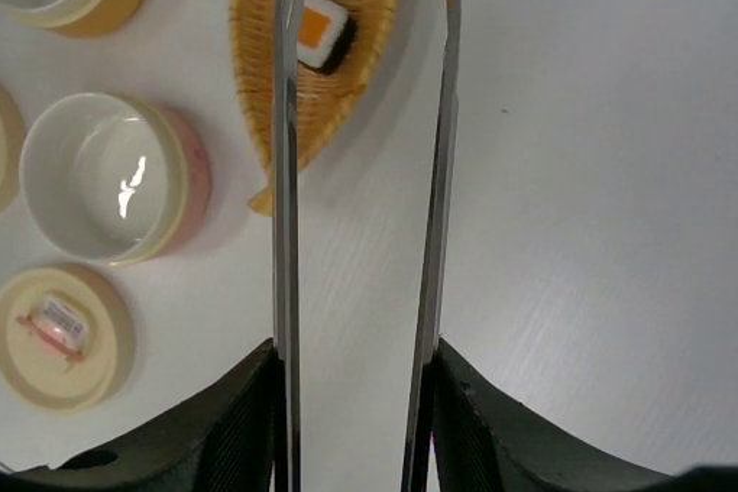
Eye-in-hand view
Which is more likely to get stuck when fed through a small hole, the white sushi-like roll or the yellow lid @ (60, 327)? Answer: the yellow lid
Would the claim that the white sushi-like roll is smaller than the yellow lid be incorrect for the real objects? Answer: no
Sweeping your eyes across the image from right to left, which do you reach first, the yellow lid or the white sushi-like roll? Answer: the white sushi-like roll
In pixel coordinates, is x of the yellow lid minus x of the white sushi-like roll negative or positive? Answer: negative
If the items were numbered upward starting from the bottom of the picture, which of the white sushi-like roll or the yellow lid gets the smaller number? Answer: the yellow lid
